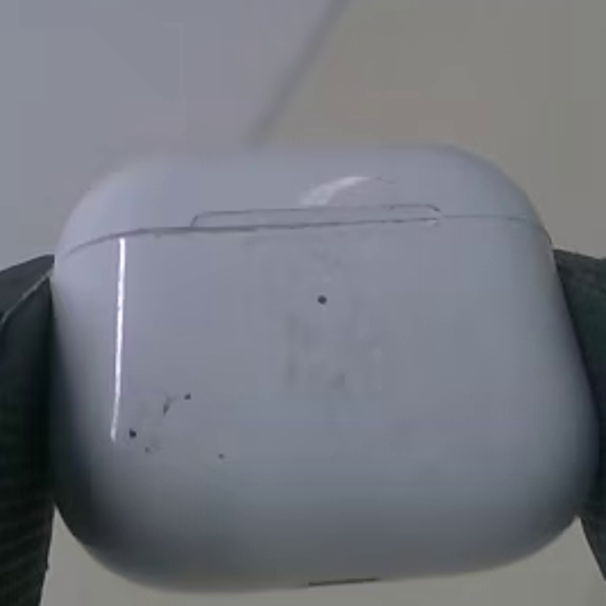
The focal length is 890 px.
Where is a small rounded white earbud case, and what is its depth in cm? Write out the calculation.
Location: (318, 373)
Edge pixels: (56, 371), (580, 364)
Span in pixels = √((580 - 56)² + (371 - 364)²) = 524 px
True span ≈ 5.0 cm
Depth = focal length · true span / span in pixels = 890 · 5.0 / 524 = 8.5 cm
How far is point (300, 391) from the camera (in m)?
0.08
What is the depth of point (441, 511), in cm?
7.7
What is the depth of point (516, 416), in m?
0.08
